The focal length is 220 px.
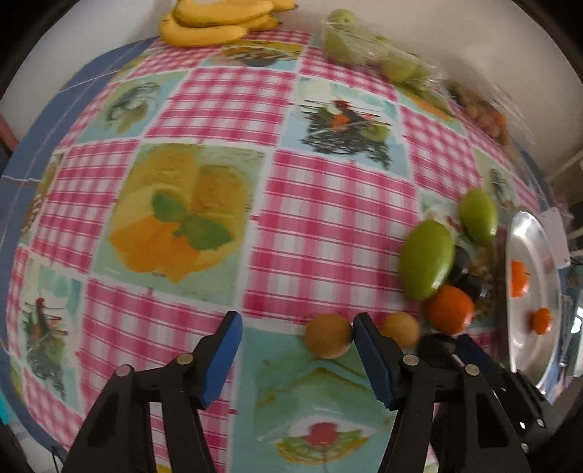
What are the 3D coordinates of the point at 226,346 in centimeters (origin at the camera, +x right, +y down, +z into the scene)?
(-2.9, 3.8, 8.5)

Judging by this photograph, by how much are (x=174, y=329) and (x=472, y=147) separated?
39.0 cm

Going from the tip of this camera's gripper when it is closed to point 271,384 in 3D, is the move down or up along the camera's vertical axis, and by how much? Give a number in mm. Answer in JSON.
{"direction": "down", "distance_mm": 42}

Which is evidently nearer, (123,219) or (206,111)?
(123,219)

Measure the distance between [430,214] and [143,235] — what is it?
22.6cm

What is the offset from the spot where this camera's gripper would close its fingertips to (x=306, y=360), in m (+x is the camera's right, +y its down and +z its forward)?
(0.007, 0.028, -0.006)

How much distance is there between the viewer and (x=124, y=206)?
13.1 cm

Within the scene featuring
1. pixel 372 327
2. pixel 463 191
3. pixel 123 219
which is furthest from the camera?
pixel 463 191

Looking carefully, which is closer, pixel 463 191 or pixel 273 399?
pixel 273 399

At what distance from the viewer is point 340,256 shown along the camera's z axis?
145 mm

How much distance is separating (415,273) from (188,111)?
22.9 cm

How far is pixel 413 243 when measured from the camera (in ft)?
0.422

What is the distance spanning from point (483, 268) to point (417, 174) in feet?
0.380

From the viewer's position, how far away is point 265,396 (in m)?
0.115

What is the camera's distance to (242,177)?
5.87 inches

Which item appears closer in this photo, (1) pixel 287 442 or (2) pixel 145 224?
(1) pixel 287 442

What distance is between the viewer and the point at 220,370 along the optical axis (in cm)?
7.4

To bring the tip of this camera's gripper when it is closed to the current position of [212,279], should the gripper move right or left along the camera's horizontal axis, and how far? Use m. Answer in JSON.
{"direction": "left", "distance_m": 0.050}

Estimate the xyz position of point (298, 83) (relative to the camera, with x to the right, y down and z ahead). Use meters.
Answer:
(0.003, -0.184, 0.186)

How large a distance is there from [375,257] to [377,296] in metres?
0.027

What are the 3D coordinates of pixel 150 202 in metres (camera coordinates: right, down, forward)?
(-0.105, -0.039, 0.135)

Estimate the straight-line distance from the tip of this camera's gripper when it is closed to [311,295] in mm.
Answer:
15

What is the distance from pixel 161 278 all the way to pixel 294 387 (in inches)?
4.22

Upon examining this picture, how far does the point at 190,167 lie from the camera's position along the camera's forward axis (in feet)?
0.478

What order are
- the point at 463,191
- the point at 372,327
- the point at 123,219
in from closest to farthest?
the point at 372,327, the point at 123,219, the point at 463,191

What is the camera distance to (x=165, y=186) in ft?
0.457

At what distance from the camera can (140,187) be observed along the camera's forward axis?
0.136m
